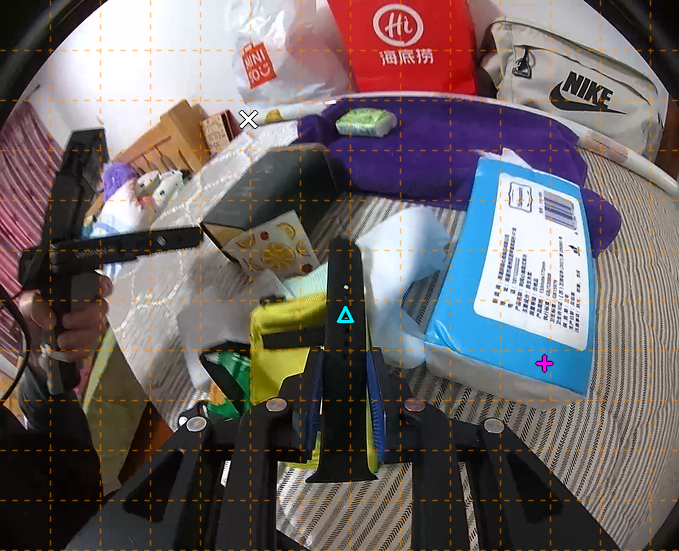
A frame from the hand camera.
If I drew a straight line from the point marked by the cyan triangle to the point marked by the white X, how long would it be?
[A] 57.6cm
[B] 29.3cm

[A]

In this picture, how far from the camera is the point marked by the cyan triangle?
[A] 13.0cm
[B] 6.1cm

[A]

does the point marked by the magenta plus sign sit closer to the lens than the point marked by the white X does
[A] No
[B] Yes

[B]

